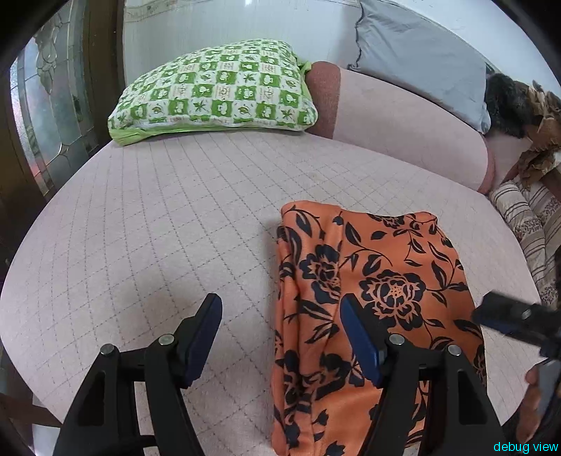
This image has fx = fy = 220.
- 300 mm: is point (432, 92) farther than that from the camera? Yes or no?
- yes
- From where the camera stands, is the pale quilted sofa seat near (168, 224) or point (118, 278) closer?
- point (118, 278)
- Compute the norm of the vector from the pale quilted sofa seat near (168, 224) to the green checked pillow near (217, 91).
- ~291 mm
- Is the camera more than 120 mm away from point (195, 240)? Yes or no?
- yes
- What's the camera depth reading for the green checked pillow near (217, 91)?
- ~341 mm
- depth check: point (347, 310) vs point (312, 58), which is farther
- point (312, 58)
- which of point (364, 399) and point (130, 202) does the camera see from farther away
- point (130, 202)
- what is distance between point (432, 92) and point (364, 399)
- ~766 mm
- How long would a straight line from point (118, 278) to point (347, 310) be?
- ~219 mm
